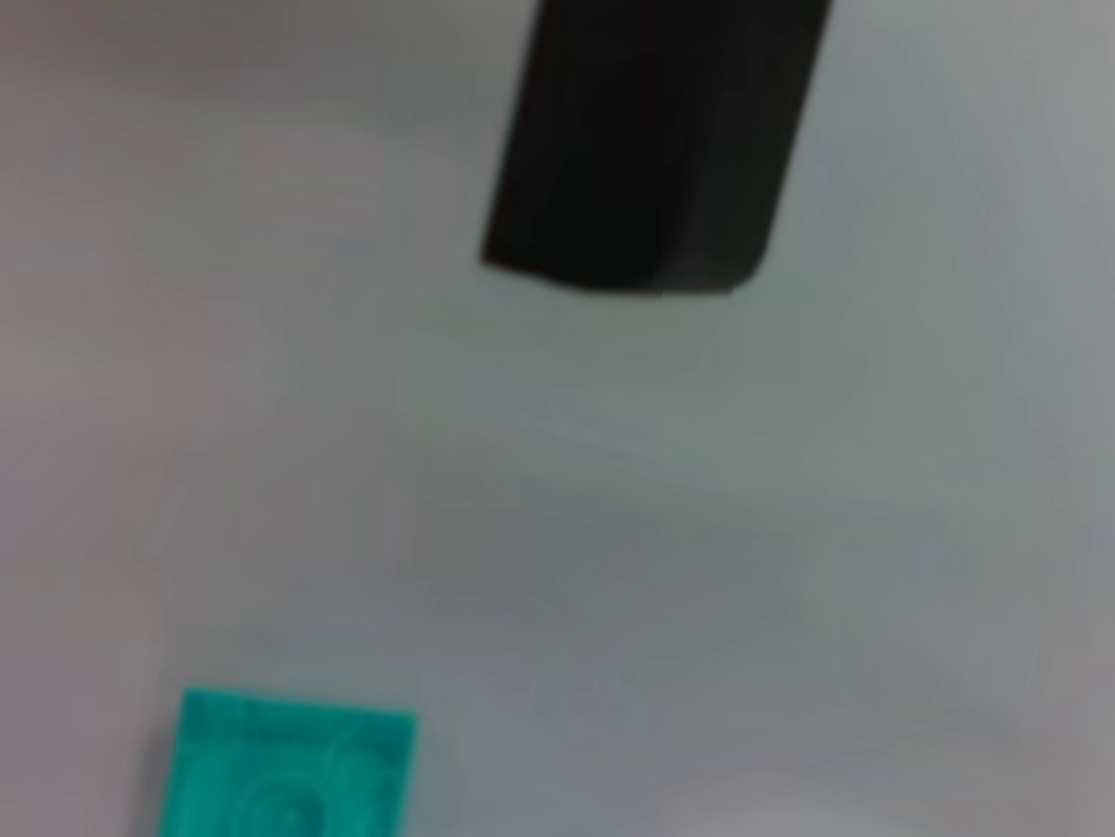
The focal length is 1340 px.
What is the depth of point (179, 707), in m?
0.193
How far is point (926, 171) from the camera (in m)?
0.224
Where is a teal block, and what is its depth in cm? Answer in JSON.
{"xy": [288, 807], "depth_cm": 18.3}
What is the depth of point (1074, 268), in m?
0.222
